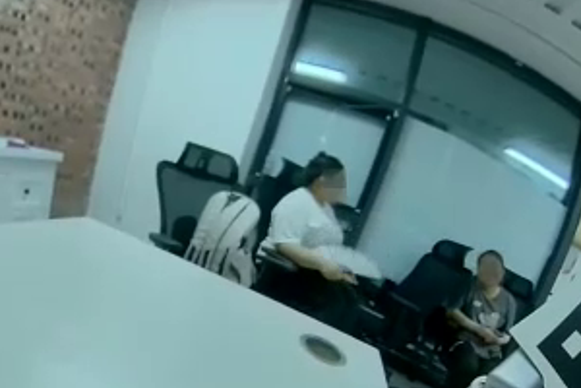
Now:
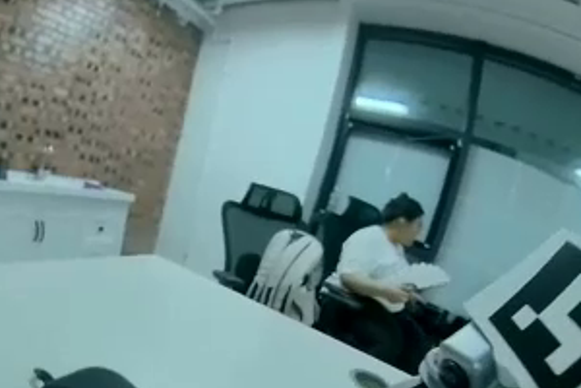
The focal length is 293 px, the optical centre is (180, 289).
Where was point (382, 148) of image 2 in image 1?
[319, 113]
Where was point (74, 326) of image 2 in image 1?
[0, 307]
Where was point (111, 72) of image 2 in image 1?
[39, 21]
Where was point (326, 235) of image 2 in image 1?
[260, 197]
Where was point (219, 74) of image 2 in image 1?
[157, 29]
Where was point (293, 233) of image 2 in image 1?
[230, 195]
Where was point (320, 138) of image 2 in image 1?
[258, 100]
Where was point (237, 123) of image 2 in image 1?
[173, 80]
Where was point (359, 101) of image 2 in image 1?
[299, 66]
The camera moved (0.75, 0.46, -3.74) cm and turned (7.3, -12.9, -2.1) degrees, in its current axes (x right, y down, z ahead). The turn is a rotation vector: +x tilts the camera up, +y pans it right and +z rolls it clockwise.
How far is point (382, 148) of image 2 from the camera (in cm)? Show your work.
Same point in image 1: (319, 113)
Lens distortion: too large to triangulate
Estimated depth ≈ 175.2 cm
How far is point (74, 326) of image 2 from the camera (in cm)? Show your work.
Same point in image 1: (0, 307)
Lens distortion: too large to triangulate
Estimated depth ≈ 33.0 cm
